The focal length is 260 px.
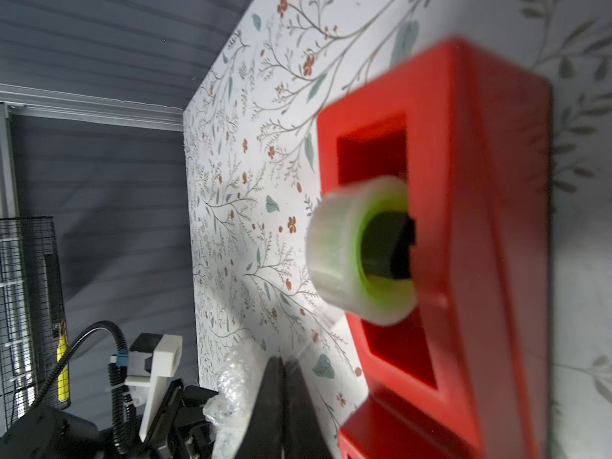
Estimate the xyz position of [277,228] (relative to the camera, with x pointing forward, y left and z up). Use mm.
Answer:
(275, 32, 2)

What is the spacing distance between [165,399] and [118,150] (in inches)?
23.70

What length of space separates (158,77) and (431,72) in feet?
1.97

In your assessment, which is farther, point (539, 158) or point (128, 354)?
point (128, 354)

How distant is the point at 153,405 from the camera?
0.832 feet

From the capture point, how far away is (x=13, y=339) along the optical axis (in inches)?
20.44

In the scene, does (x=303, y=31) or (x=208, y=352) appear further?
(x=208, y=352)

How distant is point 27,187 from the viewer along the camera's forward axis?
530 millimetres

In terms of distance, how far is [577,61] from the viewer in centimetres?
9.6

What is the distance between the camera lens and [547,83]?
9.9 centimetres

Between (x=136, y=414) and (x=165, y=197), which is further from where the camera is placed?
(x=165, y=197)

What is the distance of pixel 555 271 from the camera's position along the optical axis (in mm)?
105

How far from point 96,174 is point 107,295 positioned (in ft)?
0.94

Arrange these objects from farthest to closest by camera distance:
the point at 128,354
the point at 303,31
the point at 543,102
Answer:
the point at 128,354, the point at 303,31, the point at 543,102

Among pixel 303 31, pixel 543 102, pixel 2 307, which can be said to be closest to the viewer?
pixel 543 102

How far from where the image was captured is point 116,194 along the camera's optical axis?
2.058 feet

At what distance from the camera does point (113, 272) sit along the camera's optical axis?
2.080 ft

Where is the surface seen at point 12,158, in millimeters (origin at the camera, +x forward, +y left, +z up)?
(508, 639, 144)

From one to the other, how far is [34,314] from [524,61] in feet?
2.83

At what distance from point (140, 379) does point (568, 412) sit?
12.32 inches

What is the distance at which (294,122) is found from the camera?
23.5 cm

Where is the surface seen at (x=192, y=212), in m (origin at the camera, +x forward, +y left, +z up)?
(0.613, 0.281, 0.039)

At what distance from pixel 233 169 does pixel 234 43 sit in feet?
0.50
